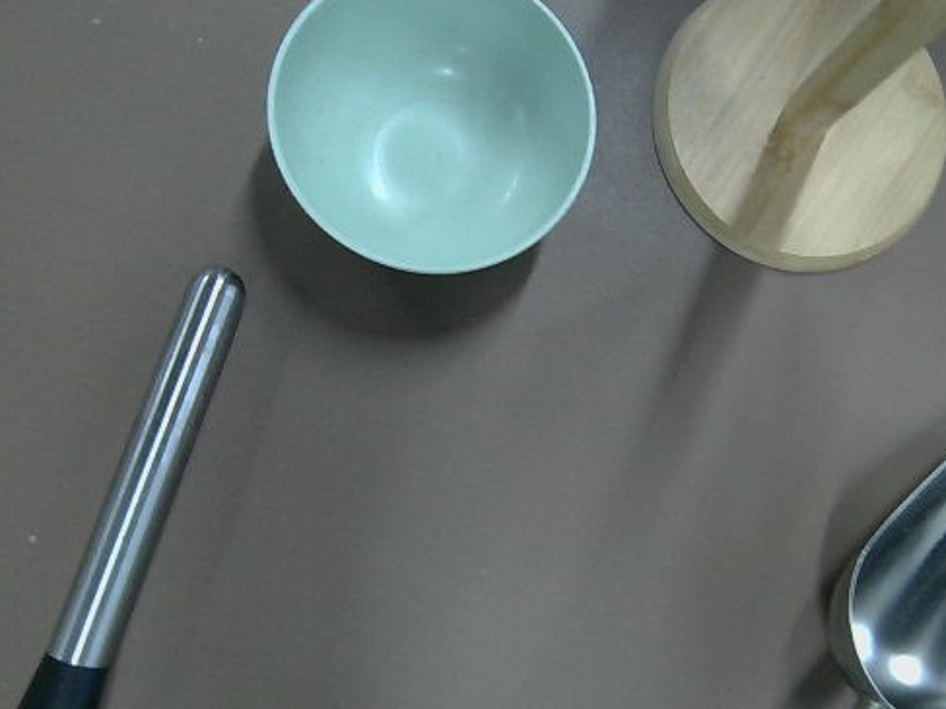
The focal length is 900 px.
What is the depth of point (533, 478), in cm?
41.7
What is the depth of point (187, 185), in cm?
41.0
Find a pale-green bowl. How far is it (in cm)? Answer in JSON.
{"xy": [432, 96], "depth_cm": 42.4}
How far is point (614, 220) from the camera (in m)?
0.435
